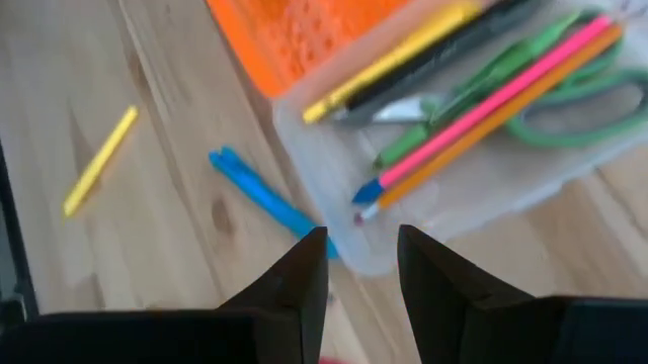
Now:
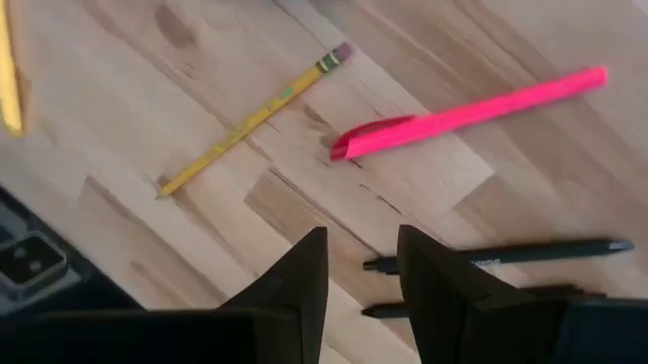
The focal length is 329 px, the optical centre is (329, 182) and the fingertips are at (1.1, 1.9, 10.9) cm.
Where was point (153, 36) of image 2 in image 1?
[204, 214]
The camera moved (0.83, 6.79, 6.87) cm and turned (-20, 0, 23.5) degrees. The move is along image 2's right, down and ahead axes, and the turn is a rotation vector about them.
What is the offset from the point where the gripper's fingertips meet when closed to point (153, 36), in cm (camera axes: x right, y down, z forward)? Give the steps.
Same point in image 1: (204, 214)
Lens distortion: small
With the camera's turn undone = (204, 214) rotated by (20, 0, -23.5) degrees = (204, 149)
Parallax in y = 149 − 36 = 113 px
Pixels from centre = 149 − 182 = -33 px
Depth = (focal length × move down − pixels from centre × move ahead) ÷ parallax = (329 × 6.79 − (-33) × 6.87) ÷ 113 = (2233.91 − (-226.71)) ÷ 113 = 2460.62 ÷ 113 = 21.8 cm
Right of the camera ≈ -11.9 cm
Down from the camera ≈ -9.8 cm
From the fingertips = (right, down, depth) − fingertips = (-11.9, -9.8, 21.8) − (1.1, 1.9, 10.9) = (-13.0, -11.7, 10.9) cm
Between the fingers? no
